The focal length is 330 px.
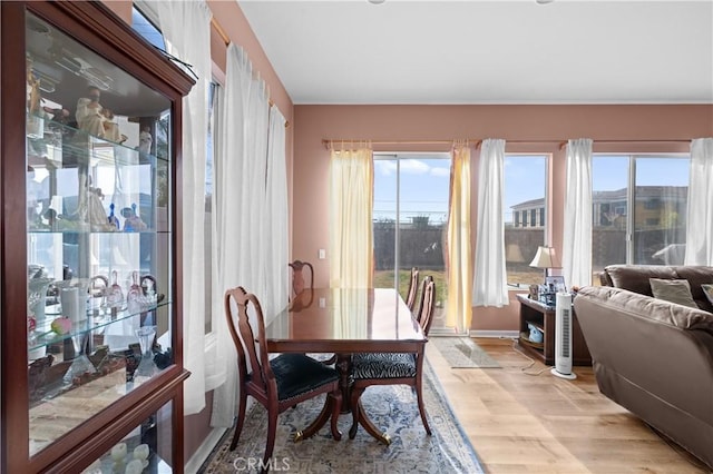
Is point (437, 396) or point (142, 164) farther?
point (437, 396)

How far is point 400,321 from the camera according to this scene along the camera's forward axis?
6.82ft

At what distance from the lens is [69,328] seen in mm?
831

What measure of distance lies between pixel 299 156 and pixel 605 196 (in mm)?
3766

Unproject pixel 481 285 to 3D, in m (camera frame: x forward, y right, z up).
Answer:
(3.93, 1.48, -0.57)

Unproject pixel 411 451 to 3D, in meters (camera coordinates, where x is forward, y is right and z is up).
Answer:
(1.93, 0.32, -1.25)

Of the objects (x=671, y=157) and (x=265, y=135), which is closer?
(x=265, y=135)

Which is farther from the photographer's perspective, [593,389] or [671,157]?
[671,157]

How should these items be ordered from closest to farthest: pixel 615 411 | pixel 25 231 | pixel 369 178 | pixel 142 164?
pixel 25 231 < pixel 142 164 < pixel 615 411 < pixel 369 178

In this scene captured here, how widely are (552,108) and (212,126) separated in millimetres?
3846

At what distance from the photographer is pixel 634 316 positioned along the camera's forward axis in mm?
1948

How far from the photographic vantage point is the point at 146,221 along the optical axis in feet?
3.61

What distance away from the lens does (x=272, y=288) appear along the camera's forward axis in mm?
2801

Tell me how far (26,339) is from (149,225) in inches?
21.3

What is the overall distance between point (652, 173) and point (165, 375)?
17.4ft

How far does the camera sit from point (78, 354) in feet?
2.89

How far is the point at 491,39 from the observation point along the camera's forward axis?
267cm

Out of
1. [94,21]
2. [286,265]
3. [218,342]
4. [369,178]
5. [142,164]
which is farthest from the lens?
[369,178]

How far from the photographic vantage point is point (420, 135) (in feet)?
13.2

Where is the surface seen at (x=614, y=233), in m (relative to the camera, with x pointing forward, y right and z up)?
(4.04, 3.13, 0.05)

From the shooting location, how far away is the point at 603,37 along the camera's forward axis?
267 cm

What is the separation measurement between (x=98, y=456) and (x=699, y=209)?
18.1 ft

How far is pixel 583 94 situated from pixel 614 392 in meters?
3.13
